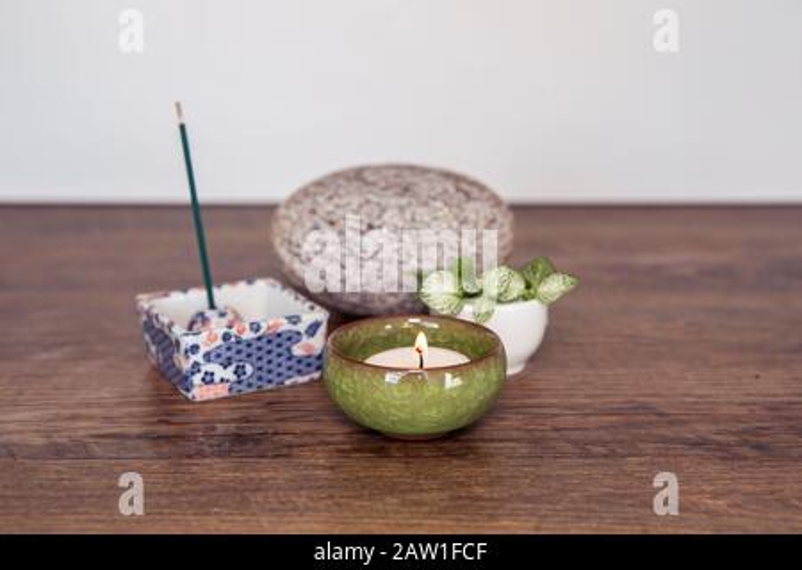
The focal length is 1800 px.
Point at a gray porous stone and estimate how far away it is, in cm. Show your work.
Position in the image: (380, 230)
Endpoints: (277, 252), (508, 209)
Apparent size = √((508 - 277)² + (252 - 209)²) = 235 px
Physical size ≈ 10.4 cm
Distance = focal length × physical size / apparent size = 1800 × 10.4 / 235 = 79.7 cm
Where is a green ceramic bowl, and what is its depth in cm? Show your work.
Position in the image: (414, 387)
Endpoints: (323, 373), (505, 378)
Apparent size = √((505 - 323)² + (378 - 373)²) = 182 px
Physical size ≈ 6.7 cm
Distance = focal length × physical size / apparent size = 1800 × 6.7 / 182 = 66.3 cm
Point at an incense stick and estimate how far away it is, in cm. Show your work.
Position in the image: (196, 209)
Endpoints: (177, 102), (212, 307)
Apparent size = √((212 - 177)² + (307 - 102)²) = 208 px
Physical size ≈ 8.7 cm
Distance = focal length × physical size / apparent size = 1800 × 8.7 / 208 = 75.3 cm
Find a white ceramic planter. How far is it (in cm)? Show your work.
Position in the image: (515, 328)
Endpoints: (469, 301), (539, 346)
Apparent size = √((539 - 469)² + (346 - 301)²) = 83 px
Physical size ≈ 3.4 cm
Distance = focal length × physical size / apparent size = 1800 × 3.4 / 83 = 73.7 cm
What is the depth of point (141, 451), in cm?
67.1
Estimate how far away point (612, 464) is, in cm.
66.2
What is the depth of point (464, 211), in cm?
80.6
